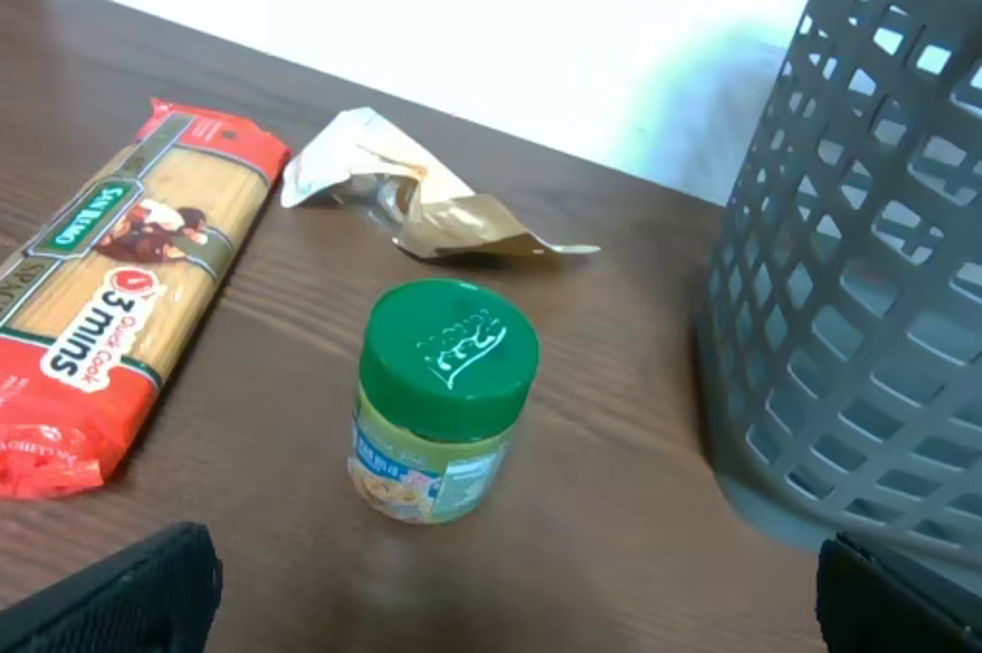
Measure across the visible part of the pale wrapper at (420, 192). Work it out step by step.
Physical size ≈ 20.2 cm
Edge pixels: (303, 148), (582, 253)
Size in pixels = √((582 - 303)² + (253 - 148)²) = 298 px
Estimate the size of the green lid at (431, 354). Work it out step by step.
Physical size ≈ 6.1 cm
Edge pixels: (365, 333), (529, 387)
Size in pixels = √((529 - 365)² + (387 - 333)²) = 173 px
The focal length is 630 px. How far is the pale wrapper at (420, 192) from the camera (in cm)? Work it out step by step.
Distance = focal length × physical size / size in pixels = 630 × 20.2 / 298 = 42.7 cm
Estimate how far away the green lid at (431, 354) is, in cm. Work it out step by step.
Distance = focal length × physical size / size in pixels = 630 × 6.1 / 173 = 22.2 cm
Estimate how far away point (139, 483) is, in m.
0.245
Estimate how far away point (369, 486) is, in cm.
25.4
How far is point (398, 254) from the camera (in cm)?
40.8
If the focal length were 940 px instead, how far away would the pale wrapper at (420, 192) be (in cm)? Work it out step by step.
Distance = focal length × physical size / size in pixels = 940 × 20.2 / 298 = 63.7 cm
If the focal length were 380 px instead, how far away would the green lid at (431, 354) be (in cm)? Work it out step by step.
Distance = focal length × physical size / size in pixels = 380 × 6.1 / 173 = 13.4 cm
